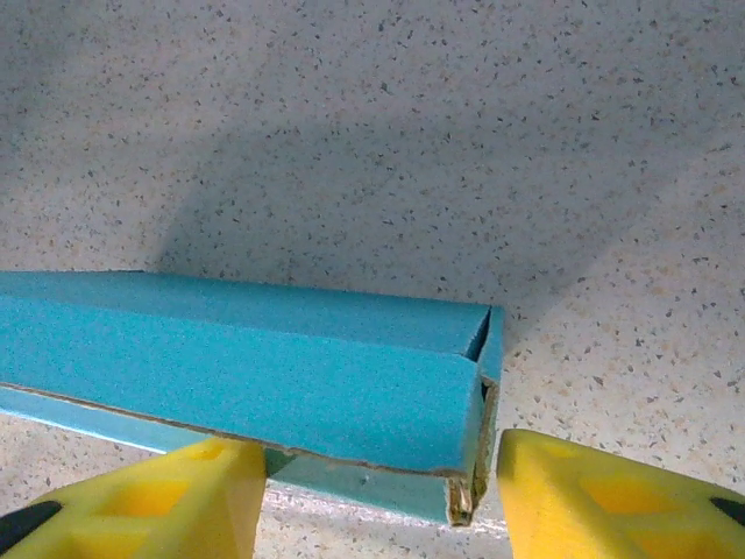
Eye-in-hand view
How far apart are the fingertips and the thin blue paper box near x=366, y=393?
0.9 inches away.
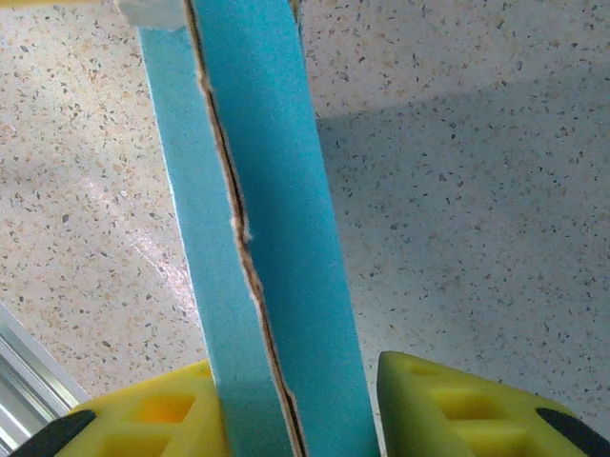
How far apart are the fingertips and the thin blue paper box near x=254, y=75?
2.7 inches away.
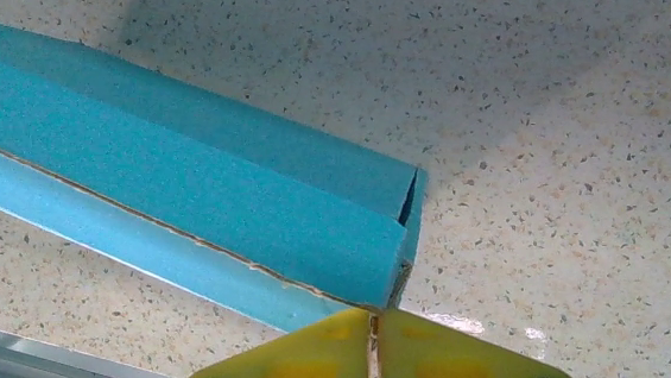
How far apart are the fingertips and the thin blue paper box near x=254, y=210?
1.6 inches away.
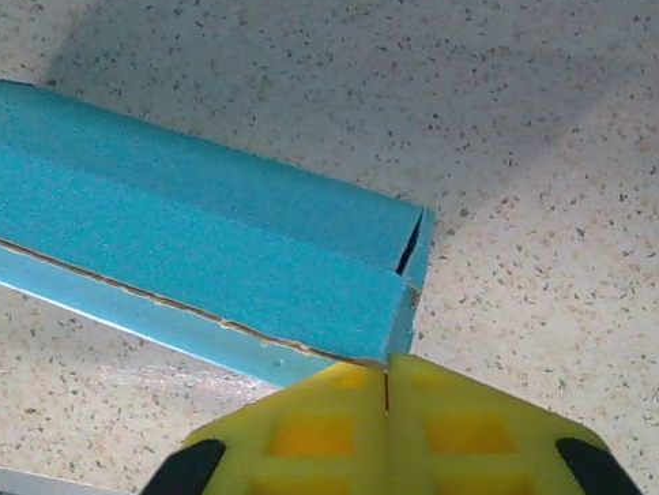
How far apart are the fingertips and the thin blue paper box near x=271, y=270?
1.3 inches away.
